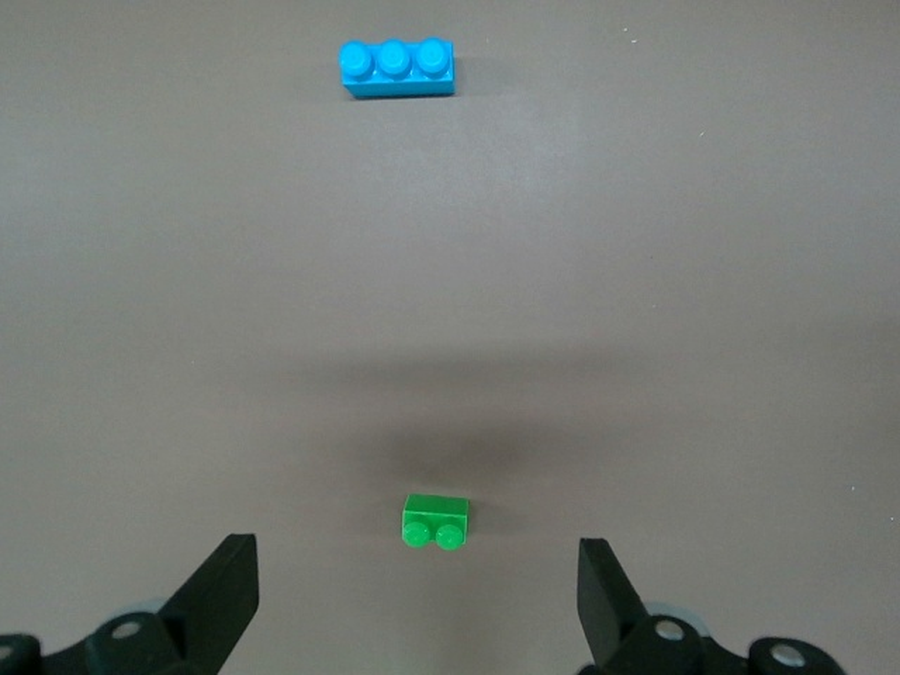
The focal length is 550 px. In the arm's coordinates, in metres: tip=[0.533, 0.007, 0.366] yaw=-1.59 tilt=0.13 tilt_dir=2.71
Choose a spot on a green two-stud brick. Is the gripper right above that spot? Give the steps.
Green two-stud brick: pixel (438, 522)
Going straight down, the gripper lands at: (463, 329)
Error right in the picture ≈ -0.026 m
Error up in the picture ≈ -0.178 m
Picture right, in the arm's axes = (cos(yaw), sin(yaw)) = (cos(-1.59), sin(-1.59)) = (-0.019, -1.000)
Picture up, in the arm's axes = (-sin(yaw), cos(yaw)) = (1.000, -0.019)
Move = error right × picture right + error up × picture up = -0.026 × (-0.019, -1.000) + (-0.178) × (1.000, -0.019) = (-0.178, 0.029) m
New position = tip + move = (0.533, 0.007) + (-0.178, 0.029) = (0.355, 0.036) m
Length of the move = √((-0.178)² + 0.029²) = 0.180 m
Lined up (within 0.02 m)? 0.180 ≥ 0.02, so no
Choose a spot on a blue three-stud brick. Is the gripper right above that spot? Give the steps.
Blue three-stud brick: pixel (400, 68)
Going straight down, the gripper lands at: (463, 329)
Error right in the picture ≈ -0.048 m
Error up in the picture ≈ 0.225 m
Picture right, in the arm's axes = (cos(yaw), sin(yaw)) = (cos(-1.59), sin(-1.59)) = (-0.019, -1.000)
Picture up, in the arm's axes = (-sin(yaw), cos(yaw)) = (1.000, -0.019)
Move = error right × picture right + error up × picture up = -0.048 × (-0.019, -1.000) + 0.225 × (1.000, -0.019) = (0.226, 0.044) m
New position = tip + move = (0.533, 0.007) + (0.226, 0.044) = (0.759, 0.051) m
Length of the move = √(0.226² + 0.044²) = 0.230 m
Lined up (within 0.02 m)? 0.230 ≥ 0.02, so no
